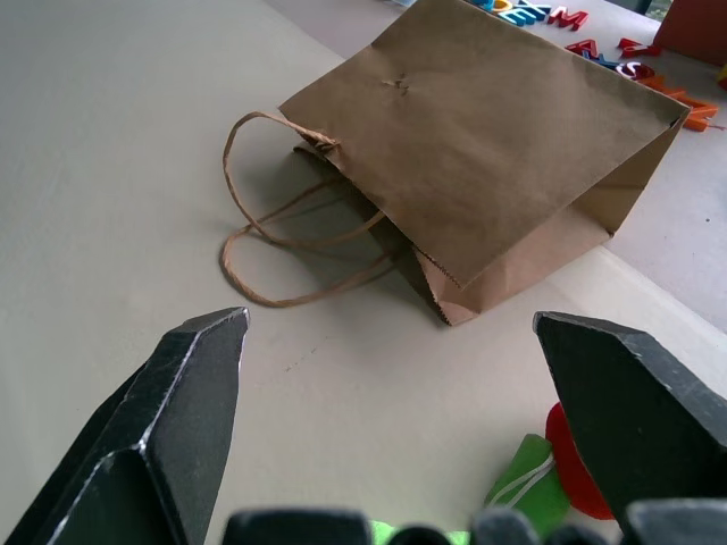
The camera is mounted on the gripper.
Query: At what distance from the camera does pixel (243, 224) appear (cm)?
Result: 28.6
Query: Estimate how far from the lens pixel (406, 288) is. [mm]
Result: 256
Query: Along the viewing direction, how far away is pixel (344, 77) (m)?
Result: 0.305
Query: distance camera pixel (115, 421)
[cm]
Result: 6.1
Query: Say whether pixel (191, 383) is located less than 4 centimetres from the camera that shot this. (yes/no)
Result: No.
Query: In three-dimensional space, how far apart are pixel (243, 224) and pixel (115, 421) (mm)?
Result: 235
